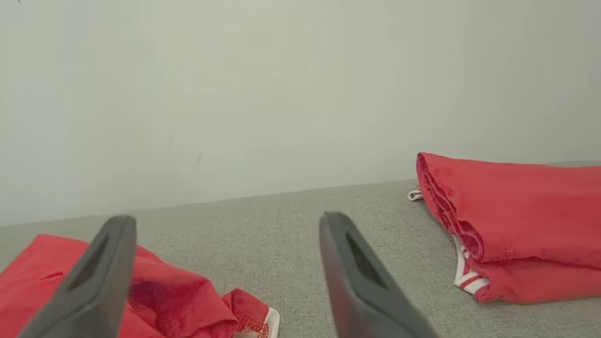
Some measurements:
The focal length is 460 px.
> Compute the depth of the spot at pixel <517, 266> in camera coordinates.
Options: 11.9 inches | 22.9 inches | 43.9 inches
11.9 inches
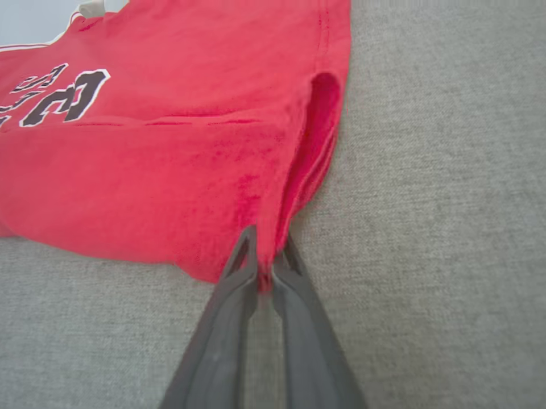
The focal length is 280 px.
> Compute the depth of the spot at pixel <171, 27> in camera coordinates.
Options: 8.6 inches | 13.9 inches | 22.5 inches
8.6 inches
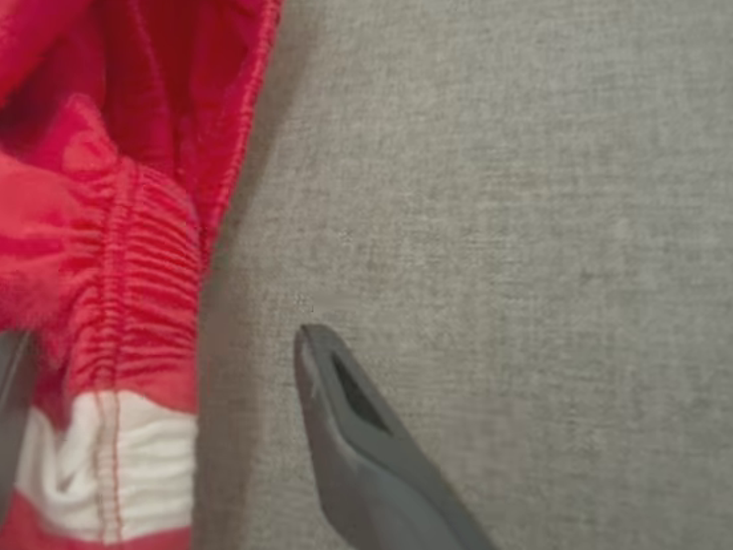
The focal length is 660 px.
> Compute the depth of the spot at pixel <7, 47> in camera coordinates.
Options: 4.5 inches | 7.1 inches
4.5 inches
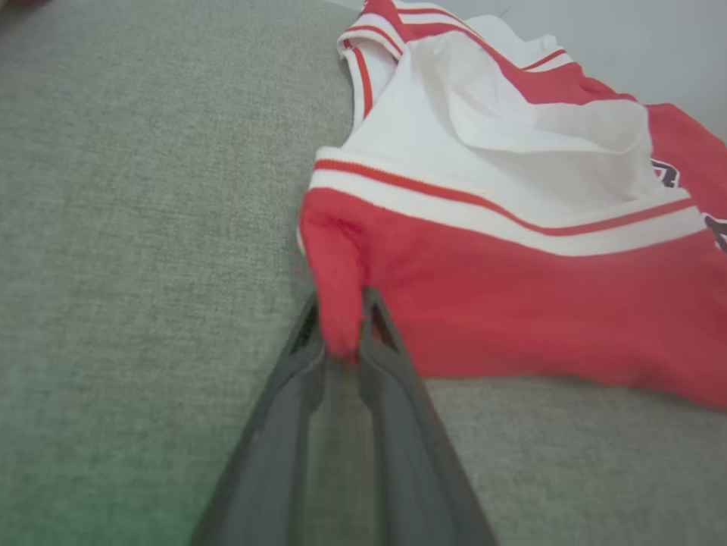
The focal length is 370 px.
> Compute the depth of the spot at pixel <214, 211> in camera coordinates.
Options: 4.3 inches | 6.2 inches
4.3 inches
